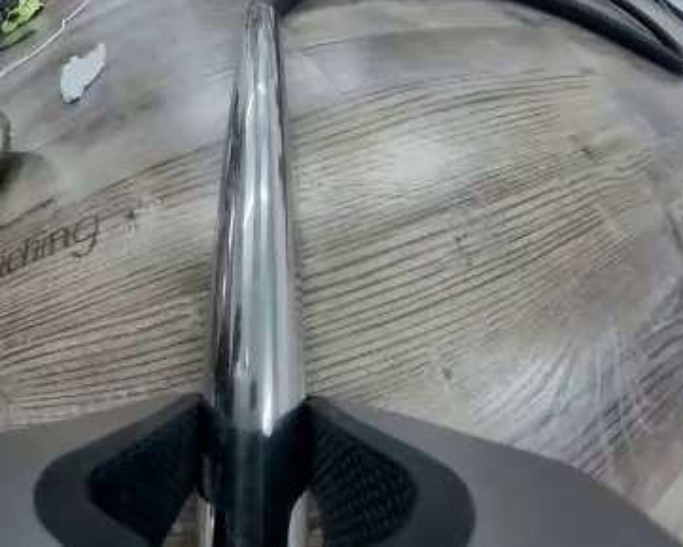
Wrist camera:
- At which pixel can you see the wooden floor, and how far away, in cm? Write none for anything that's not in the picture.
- (523, 239), 14.7cm
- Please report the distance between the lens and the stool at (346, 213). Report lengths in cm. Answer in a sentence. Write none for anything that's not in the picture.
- none
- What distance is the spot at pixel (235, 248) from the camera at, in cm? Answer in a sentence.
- Measured from the camera, the spot at pixel (235, 248) is 9.4cm away.
